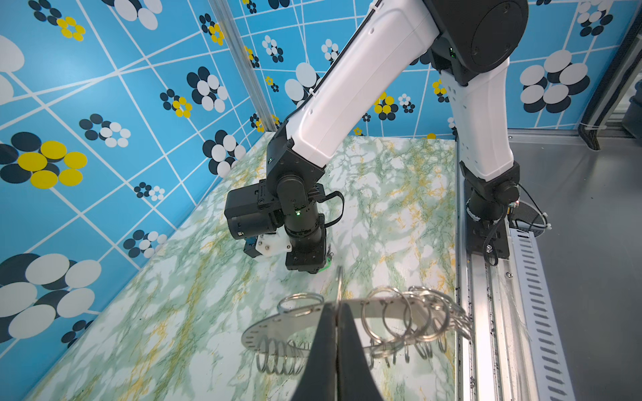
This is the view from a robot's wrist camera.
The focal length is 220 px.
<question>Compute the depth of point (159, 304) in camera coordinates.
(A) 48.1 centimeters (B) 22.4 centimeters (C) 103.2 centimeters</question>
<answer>(A) 48.1 centimeters</answer>
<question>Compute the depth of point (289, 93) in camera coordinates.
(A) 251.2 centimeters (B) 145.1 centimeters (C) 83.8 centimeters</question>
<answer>(C) 83.8 centimeters</answer>
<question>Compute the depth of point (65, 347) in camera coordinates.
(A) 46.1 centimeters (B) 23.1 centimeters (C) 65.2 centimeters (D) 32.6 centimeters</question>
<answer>(A) 46.1 centimeters</answer>
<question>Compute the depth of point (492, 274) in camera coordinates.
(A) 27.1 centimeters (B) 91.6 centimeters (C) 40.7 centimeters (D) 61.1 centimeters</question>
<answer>(C) 40.7 centimeters</answer>
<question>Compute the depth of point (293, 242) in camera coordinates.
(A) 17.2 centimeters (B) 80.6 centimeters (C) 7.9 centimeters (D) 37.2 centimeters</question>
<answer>(D) 37.2 centimeters</answer>
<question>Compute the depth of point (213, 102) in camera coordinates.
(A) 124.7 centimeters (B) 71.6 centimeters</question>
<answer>(B) 71.6 centimeters</answer>
